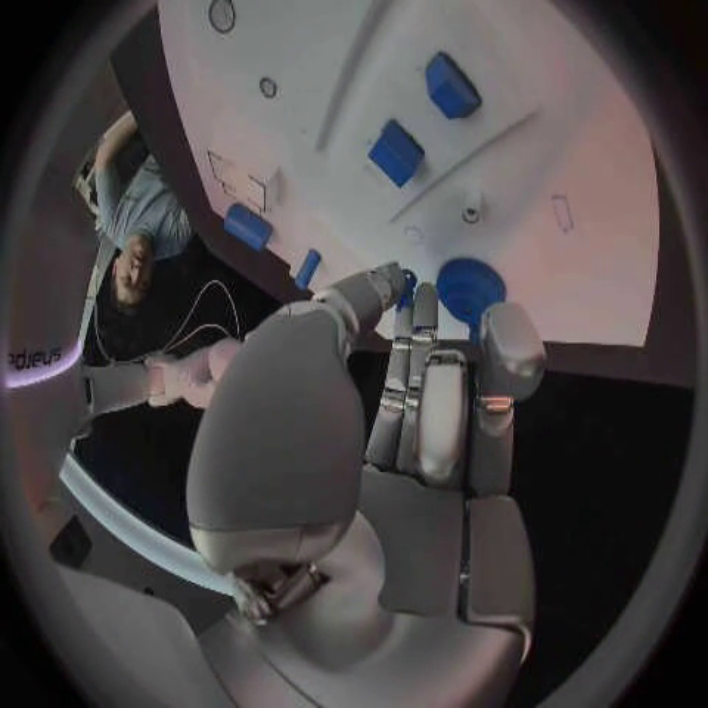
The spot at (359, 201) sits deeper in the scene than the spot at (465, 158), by 6.1 centimeters.
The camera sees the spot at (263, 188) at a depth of 13.9 centimeters.
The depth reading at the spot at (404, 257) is 15.6 centimeters.
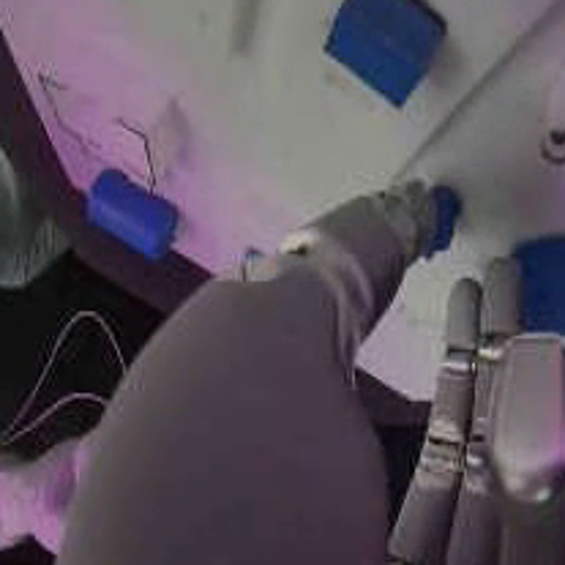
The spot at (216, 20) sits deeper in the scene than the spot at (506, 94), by 3.1 centimeters.
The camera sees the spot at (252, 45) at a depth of 11.9 centimeters.
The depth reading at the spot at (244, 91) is 13.6 centimeters.
